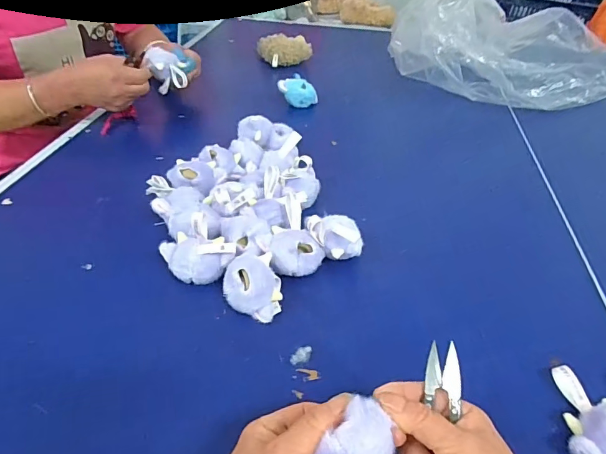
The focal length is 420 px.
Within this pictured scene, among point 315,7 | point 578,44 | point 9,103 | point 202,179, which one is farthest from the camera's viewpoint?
point 315,7

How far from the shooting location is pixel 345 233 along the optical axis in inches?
18.24

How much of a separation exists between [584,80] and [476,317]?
25.18 inches

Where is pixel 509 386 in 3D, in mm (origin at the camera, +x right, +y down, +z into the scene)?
(181, 141, 372)

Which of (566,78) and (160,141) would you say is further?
(566,78)

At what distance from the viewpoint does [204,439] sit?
33.2cm

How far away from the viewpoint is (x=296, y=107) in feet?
2.583

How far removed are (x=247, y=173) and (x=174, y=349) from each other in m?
0.269

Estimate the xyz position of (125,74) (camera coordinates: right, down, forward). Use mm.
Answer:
(-270, -231, 641)

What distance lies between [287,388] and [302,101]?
563 mm

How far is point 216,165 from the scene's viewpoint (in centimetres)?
56.1

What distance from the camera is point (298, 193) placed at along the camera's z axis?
0.520m

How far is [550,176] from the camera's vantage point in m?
0.638

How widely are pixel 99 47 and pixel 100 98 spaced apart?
23.0cm

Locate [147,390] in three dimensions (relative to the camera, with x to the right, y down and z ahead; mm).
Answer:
(-132, 138, 359)

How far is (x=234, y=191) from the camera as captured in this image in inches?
19.90

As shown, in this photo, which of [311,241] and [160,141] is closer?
[311,241]

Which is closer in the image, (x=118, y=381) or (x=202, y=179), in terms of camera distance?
(x=118, y=381)

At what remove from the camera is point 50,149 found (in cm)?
65.3

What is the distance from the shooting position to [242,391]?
36.1 centimetres

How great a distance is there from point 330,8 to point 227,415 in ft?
4.712

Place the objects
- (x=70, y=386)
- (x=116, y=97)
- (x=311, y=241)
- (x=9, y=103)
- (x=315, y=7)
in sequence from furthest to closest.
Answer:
(x=315, y=7) > (x=9, y=103) > (x=116, y=97) > (x=311, y=241) > (x=70, y=386)

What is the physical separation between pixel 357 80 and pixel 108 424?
0.775 m
